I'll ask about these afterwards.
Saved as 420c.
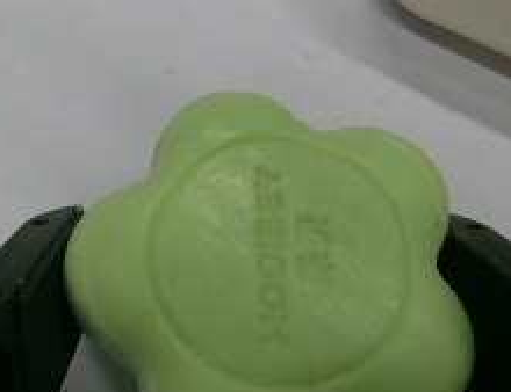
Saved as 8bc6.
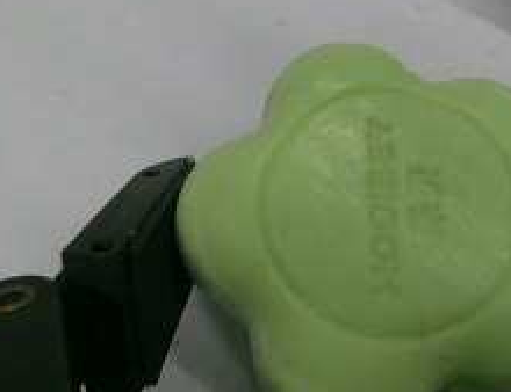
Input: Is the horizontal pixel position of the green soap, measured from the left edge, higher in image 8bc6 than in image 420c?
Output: Yes.
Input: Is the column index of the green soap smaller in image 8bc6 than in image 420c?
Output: No.
